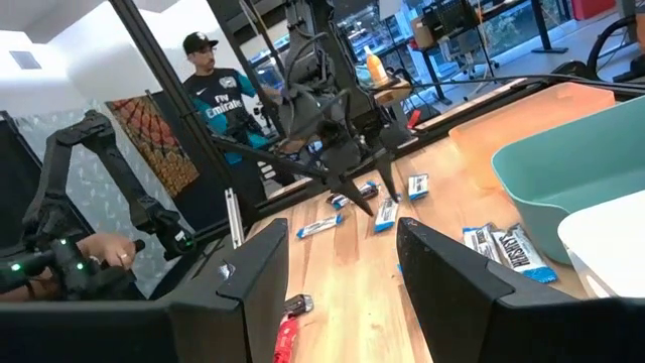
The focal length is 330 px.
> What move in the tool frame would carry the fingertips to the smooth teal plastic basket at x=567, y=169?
Go 261mm to the right, 60mm down and 246mm forward.
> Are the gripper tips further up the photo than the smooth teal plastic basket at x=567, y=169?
No.
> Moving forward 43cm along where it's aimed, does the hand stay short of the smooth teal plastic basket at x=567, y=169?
No
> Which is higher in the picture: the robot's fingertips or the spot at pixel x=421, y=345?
The robot's fingertips are higher in the picture.
